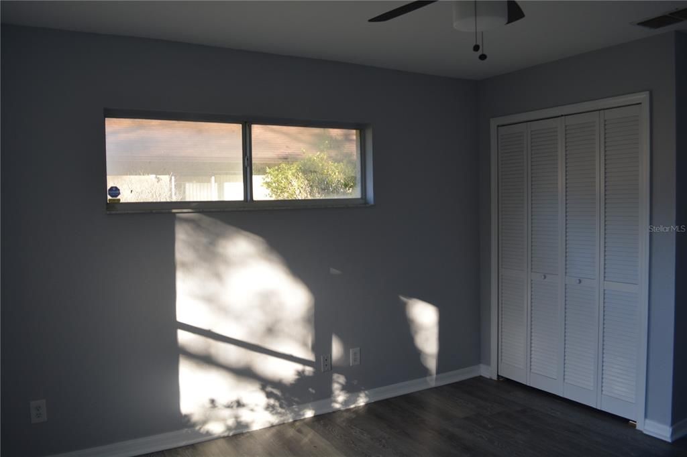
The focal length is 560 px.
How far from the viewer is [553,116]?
3924mm

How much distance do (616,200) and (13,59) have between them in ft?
11.6

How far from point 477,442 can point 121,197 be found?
2.52 m

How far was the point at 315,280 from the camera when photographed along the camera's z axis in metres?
3.77

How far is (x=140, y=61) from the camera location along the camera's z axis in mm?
3168

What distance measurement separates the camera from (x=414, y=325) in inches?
167

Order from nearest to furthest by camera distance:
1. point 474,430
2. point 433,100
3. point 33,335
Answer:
point 33,335 → point 474,430 → point 433,100

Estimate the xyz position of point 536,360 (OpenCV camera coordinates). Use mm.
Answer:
(1408, 963, 4125)

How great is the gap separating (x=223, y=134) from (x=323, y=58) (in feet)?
2.75

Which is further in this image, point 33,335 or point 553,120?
point 553,120

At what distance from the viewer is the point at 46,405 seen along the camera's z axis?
2.97 m

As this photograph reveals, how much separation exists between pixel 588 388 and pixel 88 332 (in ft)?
10.3

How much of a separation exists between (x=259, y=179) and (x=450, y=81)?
1.76 m

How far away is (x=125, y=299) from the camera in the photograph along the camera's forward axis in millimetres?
3164

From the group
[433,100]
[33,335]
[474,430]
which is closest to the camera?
[33,335]

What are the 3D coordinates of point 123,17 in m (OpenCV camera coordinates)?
(-1.09, -1.05, 2.81)

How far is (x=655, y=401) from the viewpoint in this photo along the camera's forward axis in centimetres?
338

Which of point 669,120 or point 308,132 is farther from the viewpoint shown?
point 308,132

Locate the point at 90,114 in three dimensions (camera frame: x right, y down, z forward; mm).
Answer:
(-1369, -615, 3055)

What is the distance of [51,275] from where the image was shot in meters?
2.98

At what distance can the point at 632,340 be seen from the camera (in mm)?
3508

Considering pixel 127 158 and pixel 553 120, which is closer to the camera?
pixel 127 158

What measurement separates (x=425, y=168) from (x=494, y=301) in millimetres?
1188
